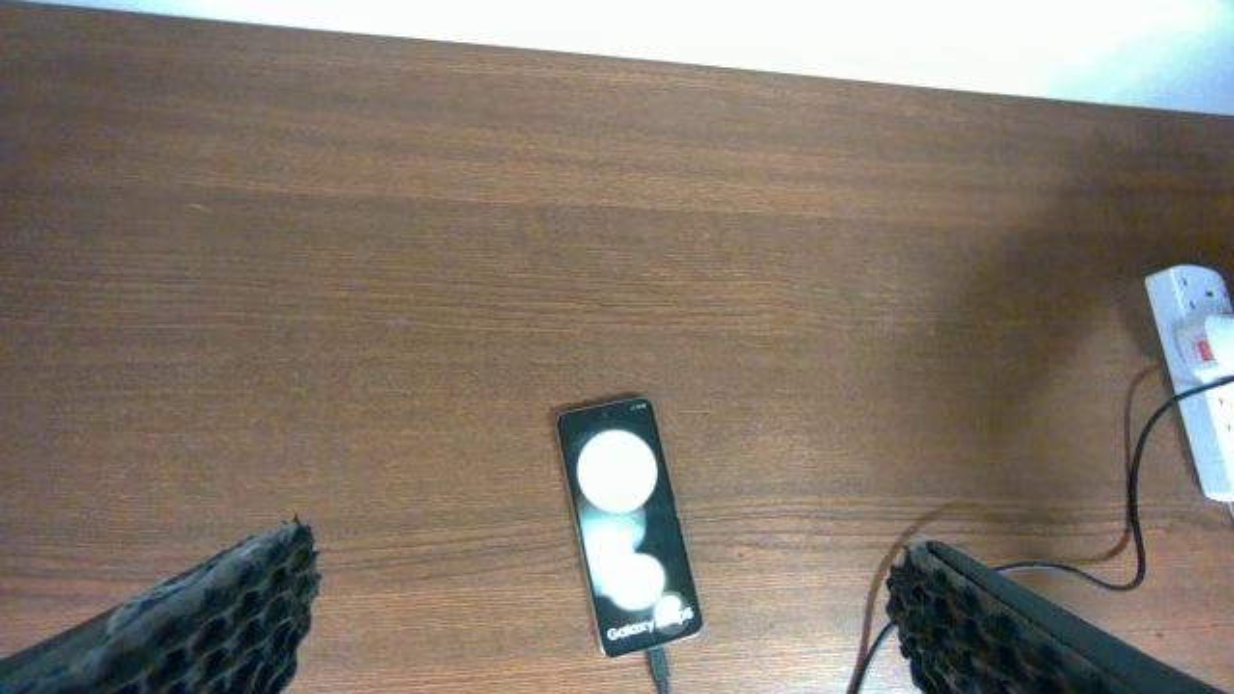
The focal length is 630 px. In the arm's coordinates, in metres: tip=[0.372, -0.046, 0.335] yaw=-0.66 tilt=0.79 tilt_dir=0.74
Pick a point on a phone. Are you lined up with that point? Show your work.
Phone: at (641, 579)
Spot straight below the gripper: (526, 555)
Offset right in the picture ≈ 0.078 m
Offset up in the picture ≈ -0.014 m
Picture right, in the arm's axes = (cos(yaw), sin(yaw)) = (cos(-0.66), sin(-0.66)) = (0.790, -0.613)
Picture up, in the arm's axes = (-sin(yaw), cos(yaw)) = (0.613, 0.790)
Move = offset right * picture right + offset up * picture up = 0.078 * (0.790, -0.613) + (-0.014) * (0.613, 0.790) = (0.053, -0.059) m
Goal = tip + move = (0.372, -0.046) + (0.053, -0.059) = (0.425, -0.105) m
Length of the move = sqrt(0.053^2 + (-0.059)^2) = 0.079 m
Lined up (within 0.02 m)? 0.079 >= 0.02, so no
